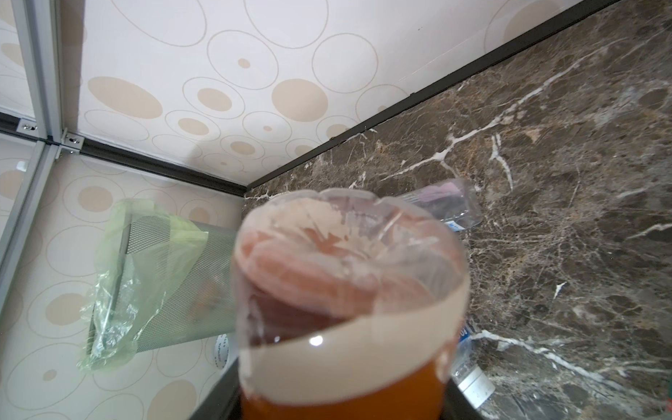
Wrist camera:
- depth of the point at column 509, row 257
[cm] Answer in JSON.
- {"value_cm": 26.9}
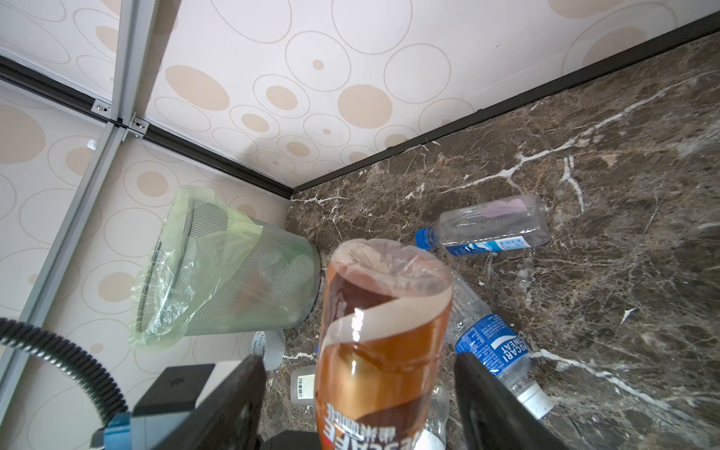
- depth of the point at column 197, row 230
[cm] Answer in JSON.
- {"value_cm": 39.1}
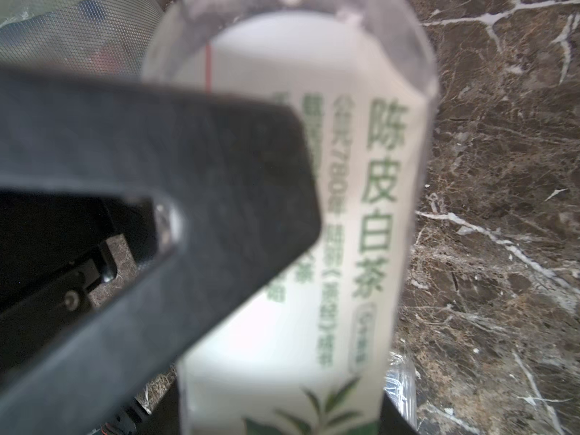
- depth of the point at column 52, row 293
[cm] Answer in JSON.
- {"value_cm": 7.2}
